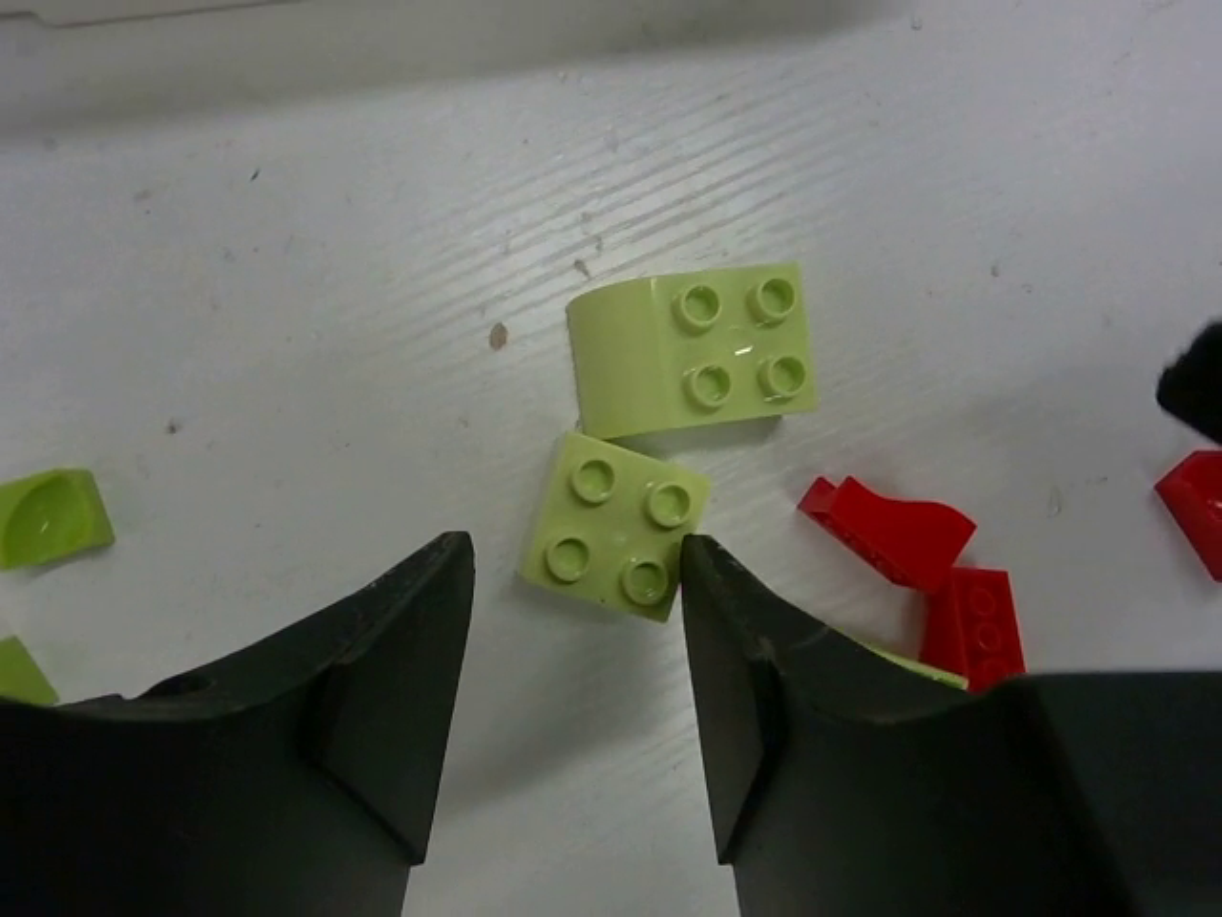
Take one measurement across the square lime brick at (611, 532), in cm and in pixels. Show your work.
Actual size ~ 3.1 cm
Endpoints: (589, 600), (638, 454)
Size in pixels = sqrt((638 - 589)**2 + (600 - 454)**2) = 154 px
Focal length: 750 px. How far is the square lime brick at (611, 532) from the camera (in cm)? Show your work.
Distance = focal length * actual size / size in pixels = 750 * 3.1 / 154 = 15.1 cm
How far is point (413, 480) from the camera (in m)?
0.163
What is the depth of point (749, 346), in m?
0.154
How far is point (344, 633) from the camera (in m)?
0.094
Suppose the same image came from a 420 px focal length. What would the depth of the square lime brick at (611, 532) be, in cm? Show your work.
Distance = focal length * actual size / size in pixels = 420 * 3.1 / 154 = 8.5 cm
